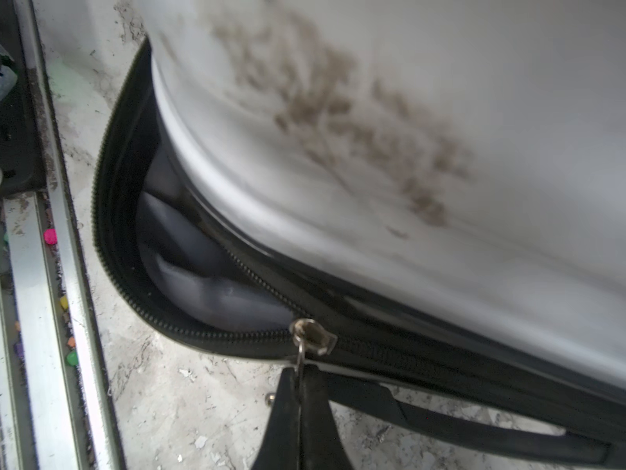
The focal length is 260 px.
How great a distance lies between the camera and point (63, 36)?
0.227 meters

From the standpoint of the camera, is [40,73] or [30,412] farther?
[40,73]

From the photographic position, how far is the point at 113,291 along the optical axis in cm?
18.4

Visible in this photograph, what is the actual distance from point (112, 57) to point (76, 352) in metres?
0.243

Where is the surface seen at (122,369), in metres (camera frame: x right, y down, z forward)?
(-0.134, 0.087, 0.173)

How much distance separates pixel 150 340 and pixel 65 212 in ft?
0.377

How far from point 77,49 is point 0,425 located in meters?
0.285

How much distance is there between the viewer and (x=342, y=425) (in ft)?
0.642

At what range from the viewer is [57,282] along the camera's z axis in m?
0.176

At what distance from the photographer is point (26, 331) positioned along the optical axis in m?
0.163

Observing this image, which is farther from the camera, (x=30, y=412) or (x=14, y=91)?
(x=14, y=91)

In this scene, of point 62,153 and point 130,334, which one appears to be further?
point 62,153

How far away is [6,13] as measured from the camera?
21.1 cm

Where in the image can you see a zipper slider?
[313, 331]

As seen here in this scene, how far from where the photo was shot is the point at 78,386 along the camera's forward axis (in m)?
0.163

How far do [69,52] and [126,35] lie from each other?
0.053m

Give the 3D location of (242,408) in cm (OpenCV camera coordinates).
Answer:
(-5.1, 11.5, 18.4)

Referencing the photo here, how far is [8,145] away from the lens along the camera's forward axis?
18.1 centimetres
